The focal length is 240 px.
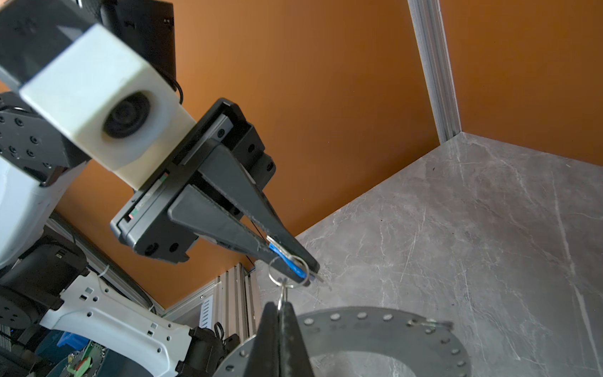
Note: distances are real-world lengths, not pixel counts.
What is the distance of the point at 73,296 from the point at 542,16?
832 mm

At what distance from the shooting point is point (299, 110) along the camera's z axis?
0.605 metres

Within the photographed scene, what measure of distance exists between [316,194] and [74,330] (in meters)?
0.562

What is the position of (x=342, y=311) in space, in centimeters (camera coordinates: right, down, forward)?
(1.6, 4.8, 10.4)

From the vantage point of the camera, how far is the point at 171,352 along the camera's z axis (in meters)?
0.364

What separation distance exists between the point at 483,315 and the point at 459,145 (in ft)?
1.461

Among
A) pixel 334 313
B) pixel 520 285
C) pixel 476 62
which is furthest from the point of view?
pixel 476 62

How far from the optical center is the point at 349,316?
0.106m

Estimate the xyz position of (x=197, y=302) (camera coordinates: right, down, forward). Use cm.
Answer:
(-30.9, 31.1, 68.8)

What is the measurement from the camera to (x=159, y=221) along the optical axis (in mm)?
123

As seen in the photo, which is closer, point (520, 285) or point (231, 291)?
point (520, 285)

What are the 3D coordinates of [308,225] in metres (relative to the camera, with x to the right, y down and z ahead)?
(0.018, 0.104, 0.750)

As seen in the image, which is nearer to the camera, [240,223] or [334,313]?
[334,313]

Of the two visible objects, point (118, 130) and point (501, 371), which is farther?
point (501, 371)

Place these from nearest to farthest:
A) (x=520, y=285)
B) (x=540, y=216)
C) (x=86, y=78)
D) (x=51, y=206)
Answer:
(x=86, y=78), (x=51, y=206), (x=520, y=285), (x=540, y=216)

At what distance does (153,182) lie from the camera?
131 millimetres

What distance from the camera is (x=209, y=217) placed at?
0.122m

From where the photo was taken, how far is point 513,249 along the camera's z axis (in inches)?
17.47

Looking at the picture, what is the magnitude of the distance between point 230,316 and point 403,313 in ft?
1.943

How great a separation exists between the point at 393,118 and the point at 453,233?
32.3cm

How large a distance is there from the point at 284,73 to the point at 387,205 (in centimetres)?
40.2

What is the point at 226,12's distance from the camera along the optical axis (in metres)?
0.480

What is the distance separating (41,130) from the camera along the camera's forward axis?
157 mm
